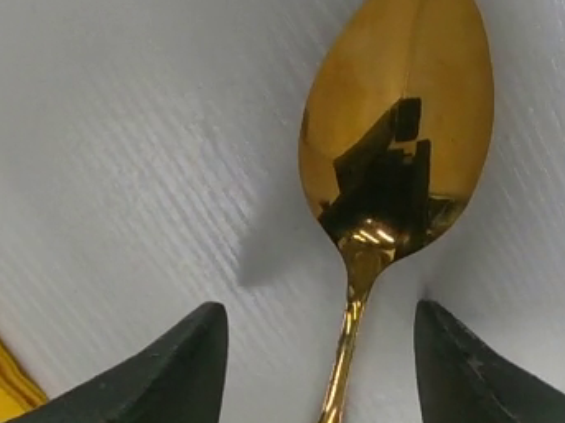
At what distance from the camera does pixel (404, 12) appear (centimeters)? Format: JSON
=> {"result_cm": 11.3}
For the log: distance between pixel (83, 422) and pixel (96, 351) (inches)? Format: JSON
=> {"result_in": 4.0}
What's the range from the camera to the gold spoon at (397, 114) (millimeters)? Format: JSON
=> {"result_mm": 117}
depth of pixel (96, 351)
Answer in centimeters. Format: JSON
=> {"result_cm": 17.9}
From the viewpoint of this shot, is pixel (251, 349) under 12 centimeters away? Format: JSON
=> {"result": false}
